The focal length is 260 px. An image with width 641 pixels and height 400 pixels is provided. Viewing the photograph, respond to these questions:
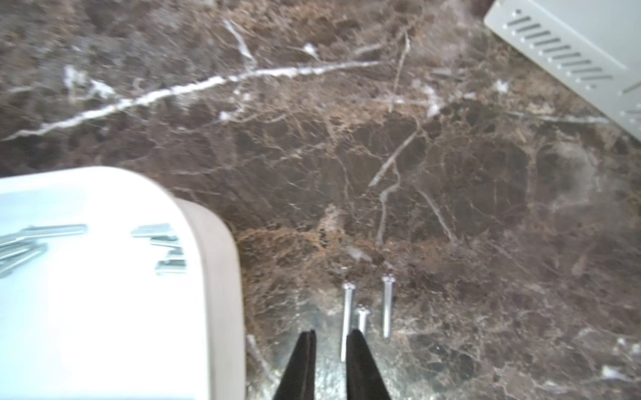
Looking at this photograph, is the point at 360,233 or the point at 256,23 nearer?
the point at 360,233

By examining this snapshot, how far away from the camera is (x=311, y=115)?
17.1 cm

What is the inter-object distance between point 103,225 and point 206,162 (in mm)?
79

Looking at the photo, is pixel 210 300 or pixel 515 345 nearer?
pixel 210 300

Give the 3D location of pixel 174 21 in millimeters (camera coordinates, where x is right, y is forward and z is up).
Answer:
(-106, 189, 121)

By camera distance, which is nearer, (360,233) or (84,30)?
(360,233)

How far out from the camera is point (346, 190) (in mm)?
164

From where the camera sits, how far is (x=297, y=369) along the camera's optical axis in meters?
0.07

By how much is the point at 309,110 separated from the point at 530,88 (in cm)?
13.9

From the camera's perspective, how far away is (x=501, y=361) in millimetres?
145

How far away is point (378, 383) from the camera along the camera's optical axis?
6.9 centimetres

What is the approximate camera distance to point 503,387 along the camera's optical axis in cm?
14.4

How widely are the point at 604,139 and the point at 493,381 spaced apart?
0.15 meters

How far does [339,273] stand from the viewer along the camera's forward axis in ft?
0.52

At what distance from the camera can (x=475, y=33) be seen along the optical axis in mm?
164

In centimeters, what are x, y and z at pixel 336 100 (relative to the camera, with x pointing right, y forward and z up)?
(1.1, 17.0, 6.1)

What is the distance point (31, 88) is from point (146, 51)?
3.69 inches

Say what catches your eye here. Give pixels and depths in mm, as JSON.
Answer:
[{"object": "longest screw", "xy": [346, 320], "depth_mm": 155}, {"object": "white slotted file organiser", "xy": [596, 51], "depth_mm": 130}]
